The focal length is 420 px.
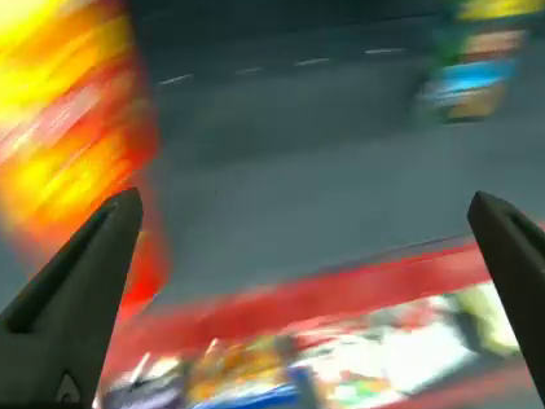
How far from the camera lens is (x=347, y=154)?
419mm

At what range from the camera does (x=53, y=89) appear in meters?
0.188

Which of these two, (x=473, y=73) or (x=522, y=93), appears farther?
(x=522, y=93)

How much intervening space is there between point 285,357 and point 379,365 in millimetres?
151

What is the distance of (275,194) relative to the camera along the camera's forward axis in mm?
380

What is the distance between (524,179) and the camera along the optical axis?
390 mm

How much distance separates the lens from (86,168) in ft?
0.694

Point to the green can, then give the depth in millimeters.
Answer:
[478,61], 404 millimeters

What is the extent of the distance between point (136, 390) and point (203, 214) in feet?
1.366

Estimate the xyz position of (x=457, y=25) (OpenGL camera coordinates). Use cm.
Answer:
(17.3, 16.7, -40.1)

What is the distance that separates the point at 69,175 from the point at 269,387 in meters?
0.518

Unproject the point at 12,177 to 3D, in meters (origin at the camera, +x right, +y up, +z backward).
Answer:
(-0.127, 0.013, -0.207)

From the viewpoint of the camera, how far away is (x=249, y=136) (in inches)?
17.39

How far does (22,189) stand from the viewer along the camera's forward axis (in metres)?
0.213

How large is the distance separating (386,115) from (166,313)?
315mm

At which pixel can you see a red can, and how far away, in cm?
[44,126], 19.1 cm

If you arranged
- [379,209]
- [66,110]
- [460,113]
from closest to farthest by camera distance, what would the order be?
[66,110] → [379,209] → [460,113]

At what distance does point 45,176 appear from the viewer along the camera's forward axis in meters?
0.207

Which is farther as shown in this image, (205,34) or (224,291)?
(205,34)
